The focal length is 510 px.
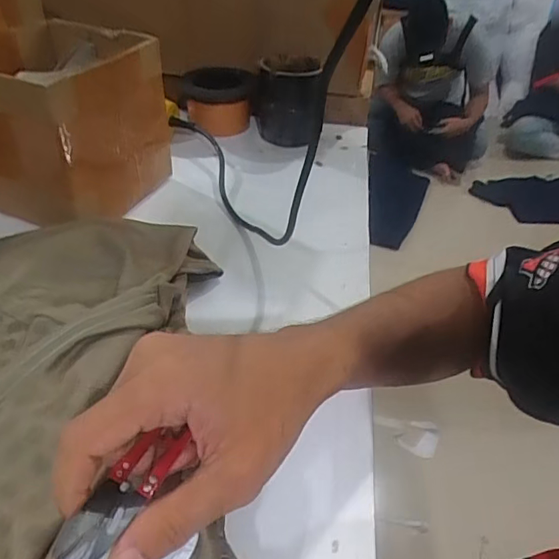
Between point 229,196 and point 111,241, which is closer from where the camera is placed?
point 111,241

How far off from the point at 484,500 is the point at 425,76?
1.72 m

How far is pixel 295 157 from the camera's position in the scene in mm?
642

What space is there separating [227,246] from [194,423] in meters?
0.30

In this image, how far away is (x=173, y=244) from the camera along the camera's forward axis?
448 mm

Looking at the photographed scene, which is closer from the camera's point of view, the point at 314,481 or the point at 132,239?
the point at 314,481

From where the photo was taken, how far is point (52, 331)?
0.33m

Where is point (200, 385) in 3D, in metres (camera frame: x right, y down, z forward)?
(-0.035, 0.047, 0.225)

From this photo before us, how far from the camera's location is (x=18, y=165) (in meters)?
0.47

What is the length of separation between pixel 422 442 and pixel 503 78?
192.5cm

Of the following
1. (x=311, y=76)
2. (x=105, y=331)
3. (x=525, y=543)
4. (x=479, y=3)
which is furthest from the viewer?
(x=479, y=3)

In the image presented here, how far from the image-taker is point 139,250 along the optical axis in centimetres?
43.1

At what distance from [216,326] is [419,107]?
1.95m

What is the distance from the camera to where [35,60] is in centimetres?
54.7

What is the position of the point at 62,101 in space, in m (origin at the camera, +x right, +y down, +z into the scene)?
(-0.172, -0.141, 0.406)

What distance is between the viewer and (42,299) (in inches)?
15.08

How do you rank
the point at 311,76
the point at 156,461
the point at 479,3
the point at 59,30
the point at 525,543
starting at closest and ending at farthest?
the point at 156,461 < the point at 59,30 < the point at 311,76 < the point at 525,543 < the point at 479,3

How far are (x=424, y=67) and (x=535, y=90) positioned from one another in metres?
0.56

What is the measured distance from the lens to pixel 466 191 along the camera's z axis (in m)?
2.11

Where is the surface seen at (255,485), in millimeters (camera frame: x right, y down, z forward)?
(-11, 92, 227)

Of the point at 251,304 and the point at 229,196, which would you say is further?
the point at 229,196

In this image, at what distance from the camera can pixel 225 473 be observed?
21.9cm

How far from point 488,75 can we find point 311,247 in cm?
197.8
